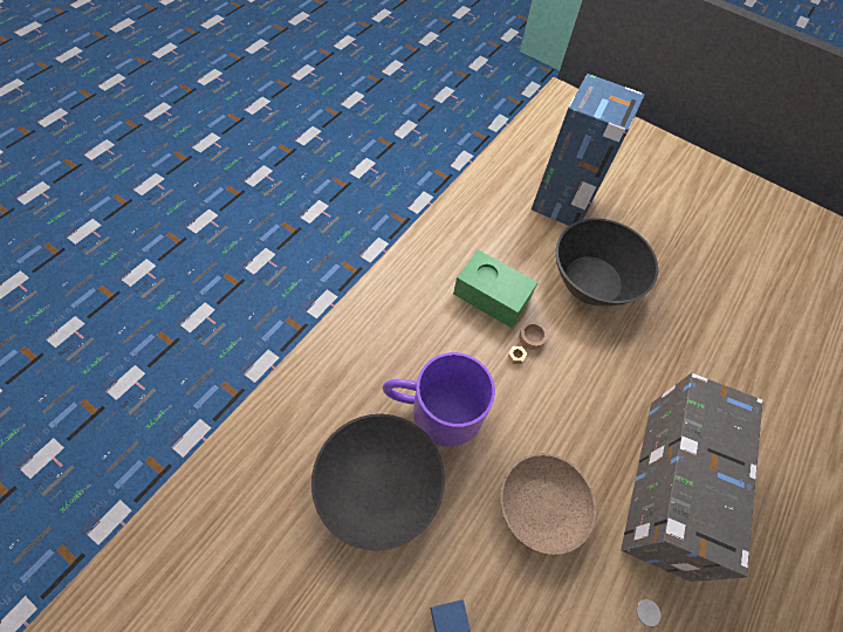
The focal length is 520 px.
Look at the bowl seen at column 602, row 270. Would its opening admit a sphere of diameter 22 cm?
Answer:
Nope.
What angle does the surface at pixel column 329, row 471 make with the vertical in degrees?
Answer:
46
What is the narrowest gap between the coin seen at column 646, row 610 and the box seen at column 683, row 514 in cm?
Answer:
3
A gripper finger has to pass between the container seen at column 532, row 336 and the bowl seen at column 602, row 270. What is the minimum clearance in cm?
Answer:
6
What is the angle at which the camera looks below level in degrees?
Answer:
61
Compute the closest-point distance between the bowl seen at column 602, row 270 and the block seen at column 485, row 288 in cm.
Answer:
3
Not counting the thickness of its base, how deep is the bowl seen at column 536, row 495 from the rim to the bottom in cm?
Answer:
2
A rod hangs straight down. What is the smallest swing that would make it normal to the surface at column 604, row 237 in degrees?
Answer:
63
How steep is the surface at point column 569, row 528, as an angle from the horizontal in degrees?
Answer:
31
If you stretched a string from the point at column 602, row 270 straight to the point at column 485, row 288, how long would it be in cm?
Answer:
18
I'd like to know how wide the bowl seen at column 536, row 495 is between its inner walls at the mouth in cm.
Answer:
9
